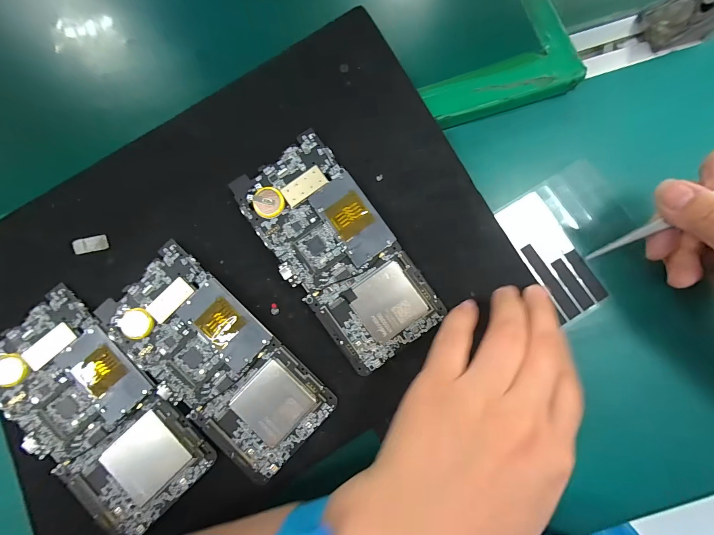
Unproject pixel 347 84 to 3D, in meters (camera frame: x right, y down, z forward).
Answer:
(-0.006, -0.128, 0.222)

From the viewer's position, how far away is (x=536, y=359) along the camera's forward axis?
15.5 cm

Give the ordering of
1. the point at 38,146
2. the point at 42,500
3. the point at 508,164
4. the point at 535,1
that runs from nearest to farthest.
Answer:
the point at 42,500, the point at 535,1, the point at 508,164, the point at 38,146

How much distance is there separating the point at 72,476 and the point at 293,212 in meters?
0.21

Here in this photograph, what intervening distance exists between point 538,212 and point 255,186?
962 mm

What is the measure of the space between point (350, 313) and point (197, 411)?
0.12m

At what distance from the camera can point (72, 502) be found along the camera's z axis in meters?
0.19

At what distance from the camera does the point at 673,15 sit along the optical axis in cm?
23.7

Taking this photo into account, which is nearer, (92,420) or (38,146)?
(92,420)

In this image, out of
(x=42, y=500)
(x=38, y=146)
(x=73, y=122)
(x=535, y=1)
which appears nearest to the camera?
(x=42, y=500)

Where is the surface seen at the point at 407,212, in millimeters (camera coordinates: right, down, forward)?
(35, -38, 220)

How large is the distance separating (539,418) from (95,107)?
64.16 inches

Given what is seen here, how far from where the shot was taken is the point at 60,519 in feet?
0.60

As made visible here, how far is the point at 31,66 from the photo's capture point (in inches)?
37.61

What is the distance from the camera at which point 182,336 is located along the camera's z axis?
0.677 ft

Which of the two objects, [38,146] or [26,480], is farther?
[38,146]

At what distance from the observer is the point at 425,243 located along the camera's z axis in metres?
0.22

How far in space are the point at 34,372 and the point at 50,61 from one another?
1381 millimetres

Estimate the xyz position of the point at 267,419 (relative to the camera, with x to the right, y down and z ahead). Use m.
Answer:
(-0.057, 0.097, 0.202)

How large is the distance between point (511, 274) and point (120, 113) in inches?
65.41

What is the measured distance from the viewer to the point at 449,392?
0.15 m

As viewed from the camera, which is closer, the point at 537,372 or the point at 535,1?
the point at 537,372

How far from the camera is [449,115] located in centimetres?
23.1
